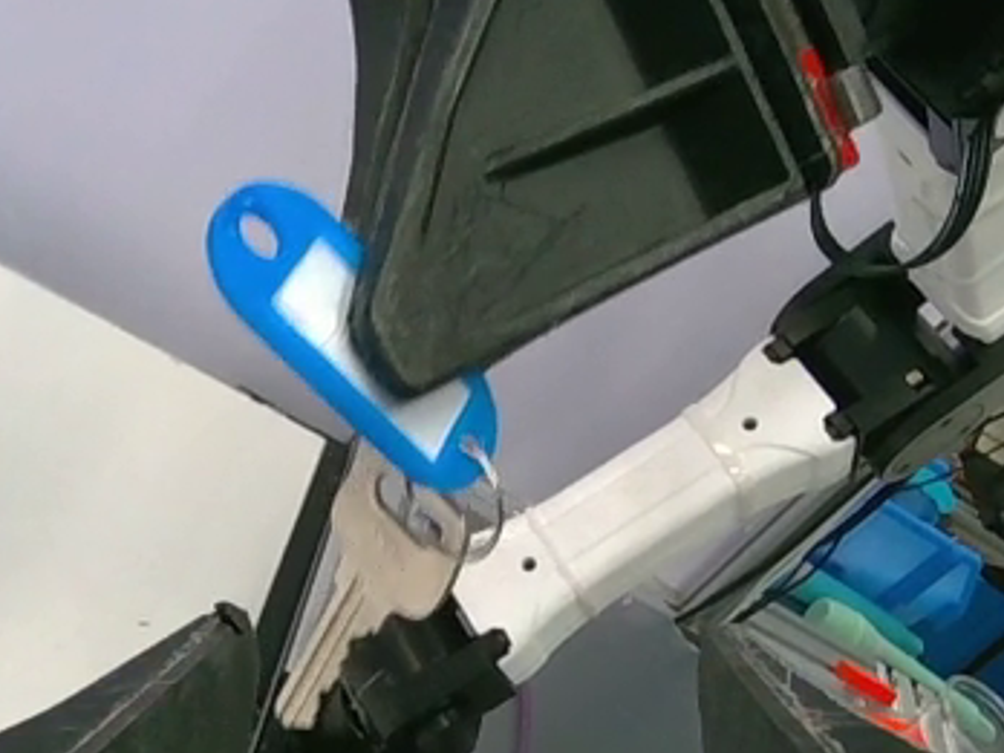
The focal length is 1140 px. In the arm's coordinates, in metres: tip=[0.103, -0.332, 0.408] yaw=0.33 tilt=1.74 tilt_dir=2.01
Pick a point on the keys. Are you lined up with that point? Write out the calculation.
Keys: pixel (364, 604)
Going straight down, the gripper lands: below the image
Offset right in the image ~ 0.077 m
Offset up in the image ~ 0.264 m
Image right, in the arm's axes = (cos(yaw), sin(yaw)) = (cos(0.33), sin(0.33)) = (0.946, 0.324)
Image up, in the arm's axes = (-sin(yaw), cos(yaw)) = (-0.324, 0.946)
Move = offset right * image right + offset up * image up = 0.077 * (0.946, 0.324) + 0.264 * (-0.324, 0.946) = (-0.013, 0.275) m
New position = tip + move = (0.103, -0.332) + (-0.013, 0.275) = (0.090, -0.057) m
Distance to move = sqrt((-0.013)**2 + 0.275**2) = 0.275 m
Lined up (within 0.02 m)? 0.275 >= 0.02, so no
